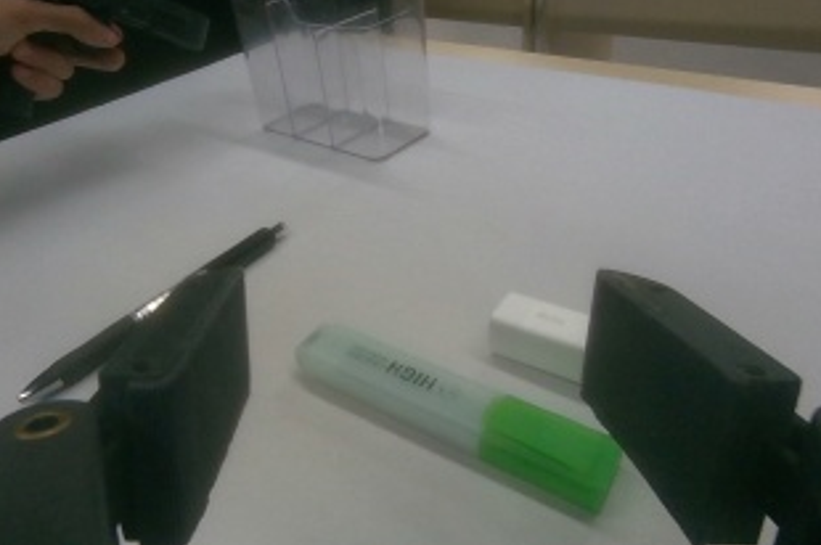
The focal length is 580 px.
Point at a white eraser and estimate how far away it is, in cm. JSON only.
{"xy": [538, 337], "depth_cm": 20.9}
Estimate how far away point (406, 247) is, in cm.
29.8
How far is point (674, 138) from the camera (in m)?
0.361
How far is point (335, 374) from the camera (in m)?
0.216
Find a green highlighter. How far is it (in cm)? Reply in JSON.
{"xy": [459, 416], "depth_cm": 19.1}
